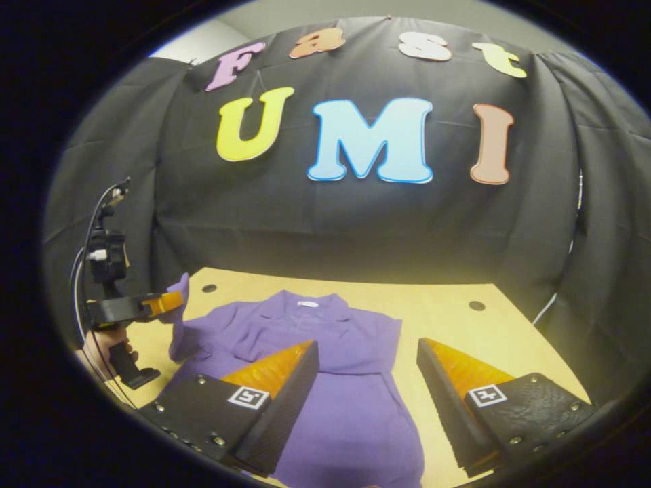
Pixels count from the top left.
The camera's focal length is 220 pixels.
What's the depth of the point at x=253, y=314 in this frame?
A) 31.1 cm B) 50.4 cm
B) 50.4 cm
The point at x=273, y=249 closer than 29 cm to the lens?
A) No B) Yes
A) No
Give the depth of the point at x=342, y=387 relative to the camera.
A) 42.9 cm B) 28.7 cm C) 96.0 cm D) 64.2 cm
B) 28.7 cm
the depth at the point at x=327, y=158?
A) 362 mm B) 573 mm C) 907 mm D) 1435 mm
B) 573 mm
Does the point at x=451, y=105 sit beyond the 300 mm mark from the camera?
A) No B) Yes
B) Yes
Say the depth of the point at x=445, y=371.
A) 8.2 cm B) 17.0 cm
A) 8.2 cm
